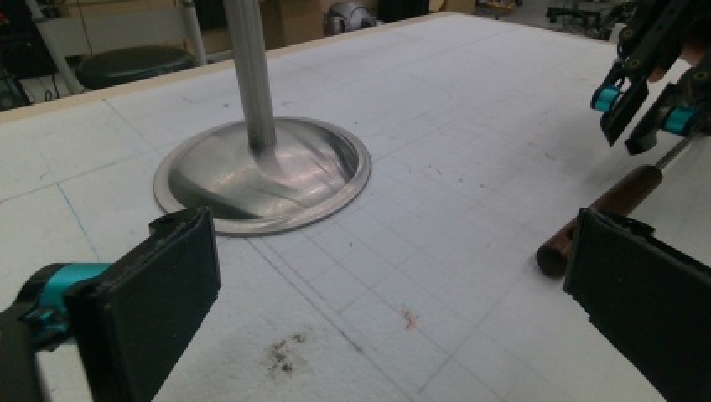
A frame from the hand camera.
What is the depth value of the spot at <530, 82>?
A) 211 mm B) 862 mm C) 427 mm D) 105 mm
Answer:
C
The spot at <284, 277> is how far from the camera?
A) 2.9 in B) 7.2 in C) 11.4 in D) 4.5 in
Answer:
B
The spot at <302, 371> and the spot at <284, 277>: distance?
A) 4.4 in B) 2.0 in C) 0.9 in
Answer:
B
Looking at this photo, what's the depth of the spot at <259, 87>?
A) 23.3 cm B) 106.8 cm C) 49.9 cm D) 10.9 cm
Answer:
A
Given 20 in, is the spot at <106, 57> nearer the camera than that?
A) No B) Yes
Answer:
A
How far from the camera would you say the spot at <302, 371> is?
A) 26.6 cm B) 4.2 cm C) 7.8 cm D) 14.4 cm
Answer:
D
